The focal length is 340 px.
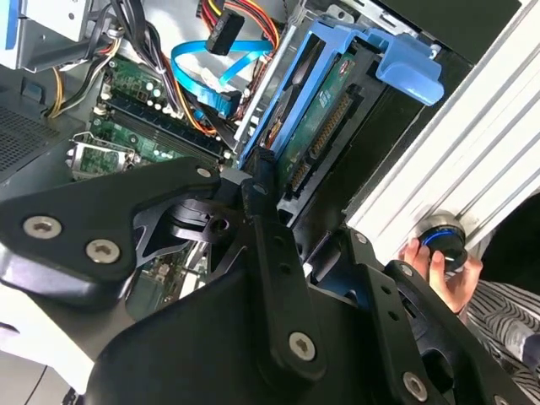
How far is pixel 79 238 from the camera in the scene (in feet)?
0.220

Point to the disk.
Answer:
[325,114]

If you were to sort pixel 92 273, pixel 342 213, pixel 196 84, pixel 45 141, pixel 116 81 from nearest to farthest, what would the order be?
pixel 92 273 → pixel 342 213 → pixel 196 84 → pixel 45 141 → pixel 116 81

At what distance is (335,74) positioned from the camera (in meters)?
0.122

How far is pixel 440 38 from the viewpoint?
18.7 centimetres

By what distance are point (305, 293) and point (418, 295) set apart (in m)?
0.051

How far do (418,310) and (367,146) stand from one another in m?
0.057

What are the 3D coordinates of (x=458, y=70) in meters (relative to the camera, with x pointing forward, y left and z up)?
(0.196, -0.113, 0.077)

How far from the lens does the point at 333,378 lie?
0.067m

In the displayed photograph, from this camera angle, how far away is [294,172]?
0.420 ft

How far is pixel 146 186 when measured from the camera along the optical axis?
3.58 inches

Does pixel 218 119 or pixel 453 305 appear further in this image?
pixel 453 305

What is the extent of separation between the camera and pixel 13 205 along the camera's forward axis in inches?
2.62

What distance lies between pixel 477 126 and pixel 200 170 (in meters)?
0.398

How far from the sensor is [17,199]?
0.224 ft

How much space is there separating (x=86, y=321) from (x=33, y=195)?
3.0 cm

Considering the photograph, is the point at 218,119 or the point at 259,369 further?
the point at 218,119

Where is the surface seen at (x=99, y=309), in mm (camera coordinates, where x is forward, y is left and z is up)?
(65, 33, -21)
